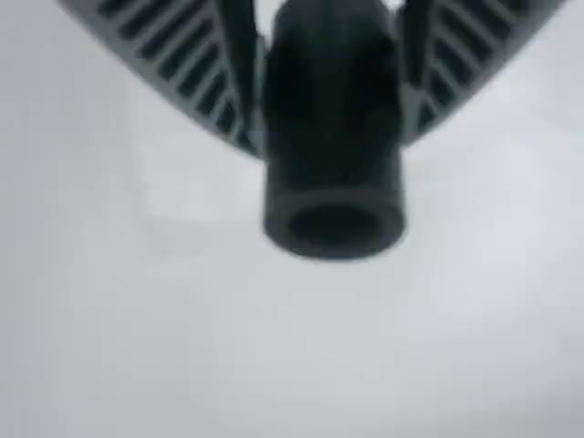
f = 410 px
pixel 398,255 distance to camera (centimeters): 22
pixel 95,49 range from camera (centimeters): 22
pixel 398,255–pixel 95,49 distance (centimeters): 19
